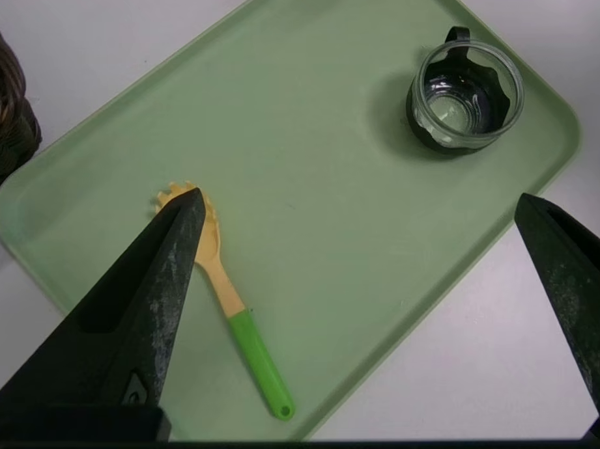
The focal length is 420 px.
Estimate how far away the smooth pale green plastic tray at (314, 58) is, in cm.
31.6
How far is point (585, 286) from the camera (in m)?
0.091
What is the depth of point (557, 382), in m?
0.303
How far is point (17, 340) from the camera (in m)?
0.278
